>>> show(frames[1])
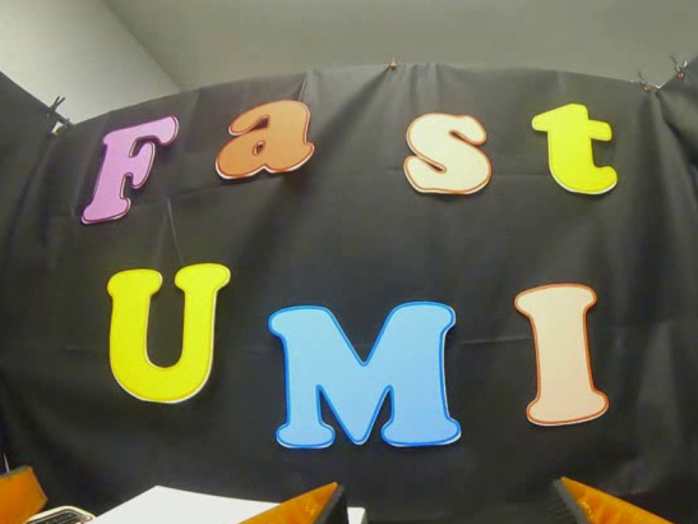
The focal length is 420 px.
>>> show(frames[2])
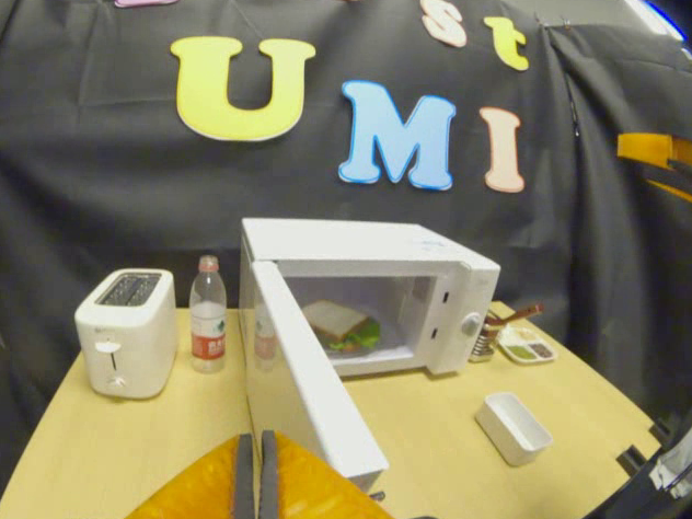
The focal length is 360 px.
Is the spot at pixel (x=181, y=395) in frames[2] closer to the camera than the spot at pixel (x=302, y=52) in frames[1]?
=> yes
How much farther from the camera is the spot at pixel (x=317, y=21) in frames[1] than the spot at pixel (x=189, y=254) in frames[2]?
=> 111.8 centimetres
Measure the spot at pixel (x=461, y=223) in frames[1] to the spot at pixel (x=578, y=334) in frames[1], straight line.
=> about 34.9 centimetres
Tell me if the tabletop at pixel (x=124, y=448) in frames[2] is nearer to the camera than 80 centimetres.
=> yes
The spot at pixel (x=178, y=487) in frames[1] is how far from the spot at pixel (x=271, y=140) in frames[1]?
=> about 87.2 centimetres
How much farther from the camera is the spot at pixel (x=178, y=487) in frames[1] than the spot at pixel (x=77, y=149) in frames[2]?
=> 12.3 centimetres
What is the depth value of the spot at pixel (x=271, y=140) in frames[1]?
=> about 88.7 centimetres
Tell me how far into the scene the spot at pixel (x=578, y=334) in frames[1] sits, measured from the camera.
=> about 70.1 centimetres
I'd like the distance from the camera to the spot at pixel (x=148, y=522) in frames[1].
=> about 46.0 centimetres
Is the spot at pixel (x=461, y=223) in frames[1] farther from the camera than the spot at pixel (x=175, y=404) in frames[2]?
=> yes
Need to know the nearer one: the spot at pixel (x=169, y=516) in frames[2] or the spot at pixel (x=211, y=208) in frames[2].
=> the spot at pixel (x=169, y=516) in frames[2]
